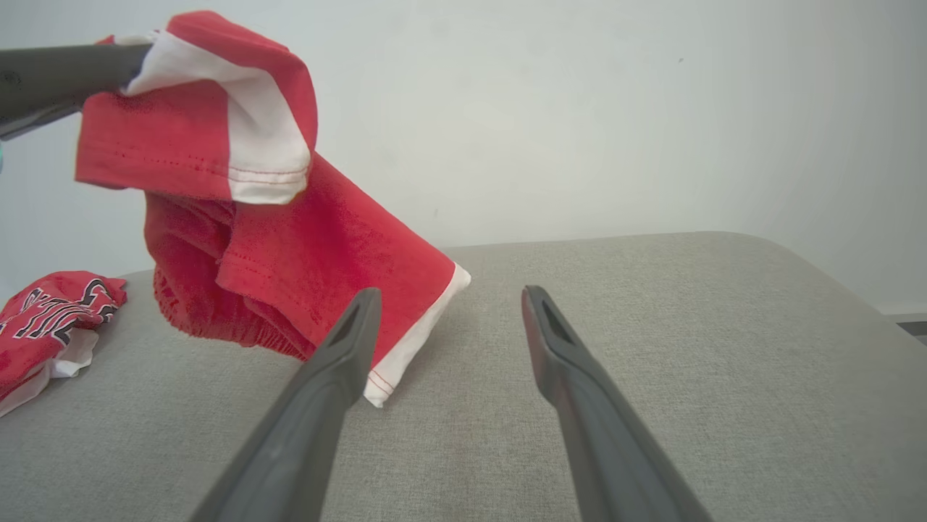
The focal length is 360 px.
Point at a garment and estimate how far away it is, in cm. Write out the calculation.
Location: (233, 274)
Endpoints: (140, 71), (392, 391)
Size in pixels = sqrt((392 - 140)^2 + (391 - 71)^2) = 407 px
Physical size: about 21.5 cm
Depth = focal length * physical size / size in pixels = 360 * 21.5 / 407 = 19.0 cm
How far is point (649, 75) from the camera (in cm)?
50.7
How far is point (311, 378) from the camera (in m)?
0.078
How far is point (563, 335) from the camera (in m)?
0.094
